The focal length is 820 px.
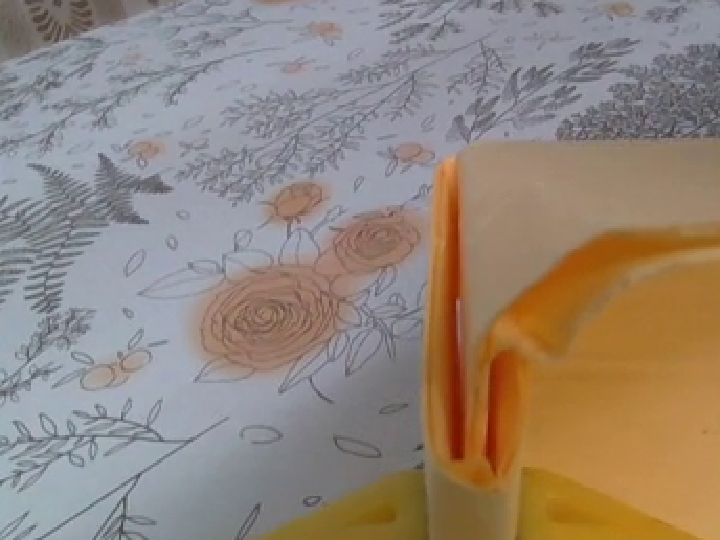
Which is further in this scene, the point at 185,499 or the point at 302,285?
the point at 302,285

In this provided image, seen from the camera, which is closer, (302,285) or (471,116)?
(302,285)

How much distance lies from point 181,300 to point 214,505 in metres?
0.077

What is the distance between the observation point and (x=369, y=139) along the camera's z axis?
0.307 m

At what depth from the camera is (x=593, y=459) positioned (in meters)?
0.100

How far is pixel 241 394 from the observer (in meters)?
0.217

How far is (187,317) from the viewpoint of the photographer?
24.5 cm

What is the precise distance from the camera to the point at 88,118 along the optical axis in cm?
36.0

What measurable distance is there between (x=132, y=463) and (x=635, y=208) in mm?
169

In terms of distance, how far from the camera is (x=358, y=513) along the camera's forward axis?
0.083 m

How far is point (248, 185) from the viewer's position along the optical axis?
11.64 inches

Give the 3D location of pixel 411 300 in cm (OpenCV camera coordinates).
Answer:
(1.5, 0.8, 23.3)

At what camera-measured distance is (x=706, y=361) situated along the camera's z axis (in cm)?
9.1

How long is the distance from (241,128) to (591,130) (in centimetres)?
13.8

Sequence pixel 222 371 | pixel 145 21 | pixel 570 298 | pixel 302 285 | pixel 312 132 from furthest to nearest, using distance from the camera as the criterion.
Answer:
pixel 145 21
pixel 312 132
pixel 302 285
pixel 222 371
pixel 570 298

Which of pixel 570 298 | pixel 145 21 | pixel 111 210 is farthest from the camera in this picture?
pixel 145 21

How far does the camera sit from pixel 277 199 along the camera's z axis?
285 mm

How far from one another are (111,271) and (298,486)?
0.368ft

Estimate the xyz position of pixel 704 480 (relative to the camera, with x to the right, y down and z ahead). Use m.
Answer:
(0.043, 0.026, 0.099)

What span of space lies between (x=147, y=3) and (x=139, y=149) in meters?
0.199

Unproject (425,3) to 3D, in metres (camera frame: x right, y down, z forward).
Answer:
(0.033, -0.135, 0.404)

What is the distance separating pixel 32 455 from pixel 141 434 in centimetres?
2.7
